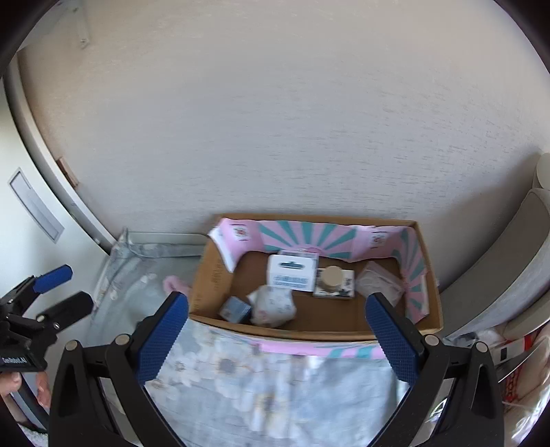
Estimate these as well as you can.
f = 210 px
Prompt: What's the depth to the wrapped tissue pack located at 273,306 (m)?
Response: 0.283 meters, roughly.

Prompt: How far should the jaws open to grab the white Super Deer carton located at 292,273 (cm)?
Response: Around 6.7 centimeters, I'd say.

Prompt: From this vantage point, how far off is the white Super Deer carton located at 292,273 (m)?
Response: Depth: 0.280 meters.

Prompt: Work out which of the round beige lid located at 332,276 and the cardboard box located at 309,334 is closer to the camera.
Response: Closer: the cardboard box

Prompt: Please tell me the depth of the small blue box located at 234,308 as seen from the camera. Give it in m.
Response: It's 0.295 meters away.

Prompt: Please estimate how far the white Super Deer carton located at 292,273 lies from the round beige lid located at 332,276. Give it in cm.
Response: Approximately 5.9 centimeters.

